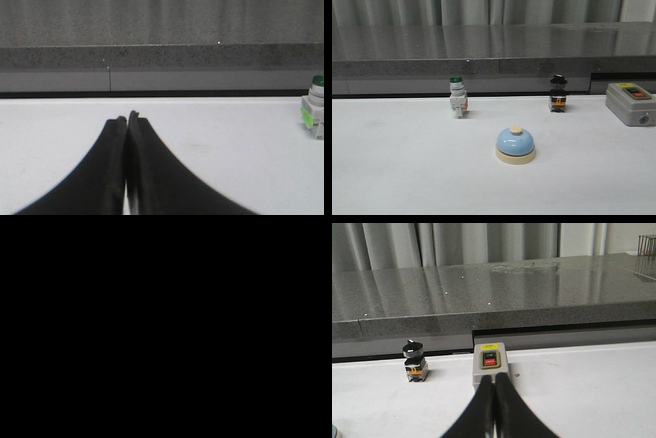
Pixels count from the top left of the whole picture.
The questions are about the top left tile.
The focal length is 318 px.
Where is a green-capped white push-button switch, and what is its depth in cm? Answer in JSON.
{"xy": [320, 107], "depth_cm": 41.2}
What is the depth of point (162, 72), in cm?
53.3
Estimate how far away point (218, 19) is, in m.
0.611
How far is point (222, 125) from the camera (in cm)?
46.3
